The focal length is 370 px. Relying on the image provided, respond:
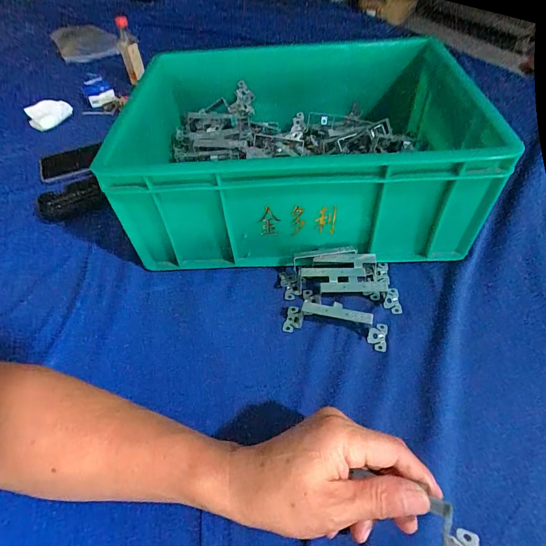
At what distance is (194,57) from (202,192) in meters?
0.286

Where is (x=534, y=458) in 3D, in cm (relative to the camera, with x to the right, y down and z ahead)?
(21.1, 14.9, 29.0)

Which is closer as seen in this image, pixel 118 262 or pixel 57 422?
pixel 57 422

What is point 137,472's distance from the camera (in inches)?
10.38

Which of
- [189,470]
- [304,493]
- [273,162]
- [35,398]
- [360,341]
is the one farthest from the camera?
[360,341]

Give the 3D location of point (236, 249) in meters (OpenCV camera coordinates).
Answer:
(-0.043, -0.028, 0.435)

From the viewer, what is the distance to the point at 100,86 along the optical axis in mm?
728

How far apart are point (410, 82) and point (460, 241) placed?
296 millimetres

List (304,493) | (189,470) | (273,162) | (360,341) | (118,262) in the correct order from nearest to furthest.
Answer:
(304,493) < (189,470) < (273,162) < (360,341) < (118,262)

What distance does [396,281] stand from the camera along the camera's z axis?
1.367ft

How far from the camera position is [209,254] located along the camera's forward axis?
44.0cm

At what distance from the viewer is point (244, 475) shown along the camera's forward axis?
0.242 meters

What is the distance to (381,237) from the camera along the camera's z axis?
1.344 ft

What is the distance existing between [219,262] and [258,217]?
0.090 meters

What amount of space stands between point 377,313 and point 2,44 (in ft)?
4.192

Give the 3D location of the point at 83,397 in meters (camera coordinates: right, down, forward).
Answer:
(-0.149, 0.098, 0.289)

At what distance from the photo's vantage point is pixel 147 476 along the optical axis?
26.3 cm

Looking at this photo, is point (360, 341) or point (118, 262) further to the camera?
point (118, 262)

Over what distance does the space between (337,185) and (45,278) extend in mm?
399

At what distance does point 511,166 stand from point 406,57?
0.295m

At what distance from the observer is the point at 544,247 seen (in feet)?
1.421

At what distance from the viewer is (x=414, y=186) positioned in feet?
1.166

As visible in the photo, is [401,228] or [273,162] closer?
[273,162]
